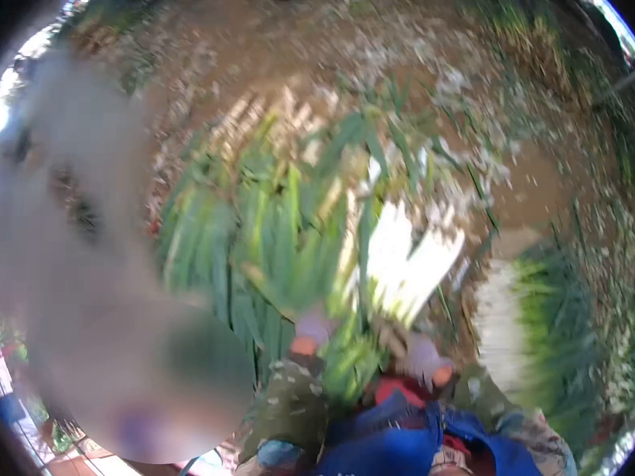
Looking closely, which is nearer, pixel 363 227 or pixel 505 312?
pixel 363 227

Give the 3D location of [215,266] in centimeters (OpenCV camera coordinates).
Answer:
(-24.0, 6.7, 53.4)

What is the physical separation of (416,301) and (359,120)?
1.995 ft

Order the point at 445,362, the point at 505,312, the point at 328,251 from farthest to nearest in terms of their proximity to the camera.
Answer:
1. the point at 505,312
2. the point at 328,251
3. the point at 445,362

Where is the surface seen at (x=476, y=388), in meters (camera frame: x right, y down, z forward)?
(0.281, 0.266, 0.301)

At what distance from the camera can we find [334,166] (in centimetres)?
69.7

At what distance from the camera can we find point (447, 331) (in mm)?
1099

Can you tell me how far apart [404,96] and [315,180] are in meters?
1.001

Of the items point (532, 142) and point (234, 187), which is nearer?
point (234, 187)

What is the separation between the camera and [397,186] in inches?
28.78

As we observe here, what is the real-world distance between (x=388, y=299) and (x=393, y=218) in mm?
234

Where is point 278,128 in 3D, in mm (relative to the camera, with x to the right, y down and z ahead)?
(-109, -306, 625)

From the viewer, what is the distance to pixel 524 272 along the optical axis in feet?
3.474

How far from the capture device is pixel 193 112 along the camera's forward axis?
4.238ft

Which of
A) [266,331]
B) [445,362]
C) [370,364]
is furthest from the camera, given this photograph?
[266,331]

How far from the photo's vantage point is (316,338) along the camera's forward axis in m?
0.461

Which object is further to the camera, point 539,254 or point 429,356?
point 539,254

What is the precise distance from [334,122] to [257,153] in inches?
11.28

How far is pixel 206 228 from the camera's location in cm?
52.7

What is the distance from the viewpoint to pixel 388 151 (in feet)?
2.306

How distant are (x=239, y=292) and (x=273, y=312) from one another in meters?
0.099

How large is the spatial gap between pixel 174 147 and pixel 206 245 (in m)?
1.188

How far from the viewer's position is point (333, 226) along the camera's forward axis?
0.657 m
